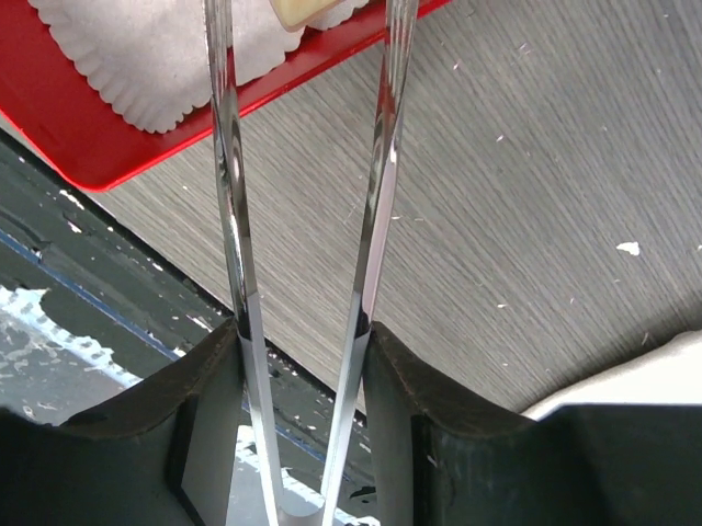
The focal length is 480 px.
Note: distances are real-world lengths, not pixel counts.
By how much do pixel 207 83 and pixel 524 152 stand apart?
0.13 meters

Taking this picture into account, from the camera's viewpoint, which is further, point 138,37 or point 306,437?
point 306,437

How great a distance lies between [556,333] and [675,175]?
0.10 meters

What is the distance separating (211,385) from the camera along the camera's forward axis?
89 millimetres

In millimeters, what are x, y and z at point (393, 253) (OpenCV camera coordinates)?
(20, -5, 236)

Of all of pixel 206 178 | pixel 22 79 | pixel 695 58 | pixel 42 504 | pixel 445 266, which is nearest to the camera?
pixel 42 504

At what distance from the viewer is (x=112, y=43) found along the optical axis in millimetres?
169

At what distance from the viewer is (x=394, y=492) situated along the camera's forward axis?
3.27 inches

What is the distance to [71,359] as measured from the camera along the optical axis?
0.32m

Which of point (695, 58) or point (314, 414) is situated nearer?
point (695, 58)

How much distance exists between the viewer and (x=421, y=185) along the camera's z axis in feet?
0.69

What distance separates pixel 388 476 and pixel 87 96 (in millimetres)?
162

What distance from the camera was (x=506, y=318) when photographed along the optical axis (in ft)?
0.85

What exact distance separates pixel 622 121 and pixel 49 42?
0.21 metres

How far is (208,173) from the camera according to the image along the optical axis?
0.705ft

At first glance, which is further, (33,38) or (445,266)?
(445,266)

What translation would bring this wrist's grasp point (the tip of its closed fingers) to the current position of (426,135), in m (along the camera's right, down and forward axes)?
(0.045, -0.071, 0.046)

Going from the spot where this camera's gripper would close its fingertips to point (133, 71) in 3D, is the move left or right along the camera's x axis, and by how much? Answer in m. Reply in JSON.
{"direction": "left", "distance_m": 0.068}

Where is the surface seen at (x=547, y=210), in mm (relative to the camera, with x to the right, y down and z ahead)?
(85, -22, 212)

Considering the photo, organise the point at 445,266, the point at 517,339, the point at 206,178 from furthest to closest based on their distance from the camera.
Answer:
1. the point at 517,339
2. the point at 445,266
3. the point at 206,178

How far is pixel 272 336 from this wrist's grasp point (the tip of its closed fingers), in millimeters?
146

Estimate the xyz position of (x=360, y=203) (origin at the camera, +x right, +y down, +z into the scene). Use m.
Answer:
(0.004, -0.027, 0.219)

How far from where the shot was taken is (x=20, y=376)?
34.7 cm

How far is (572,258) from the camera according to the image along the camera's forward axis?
22.8 centimetres

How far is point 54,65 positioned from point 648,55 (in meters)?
0.20

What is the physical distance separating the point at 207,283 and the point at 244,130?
0.10 m

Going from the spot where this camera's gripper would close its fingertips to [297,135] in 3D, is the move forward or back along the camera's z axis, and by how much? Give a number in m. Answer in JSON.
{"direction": "forward", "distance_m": 0.051}
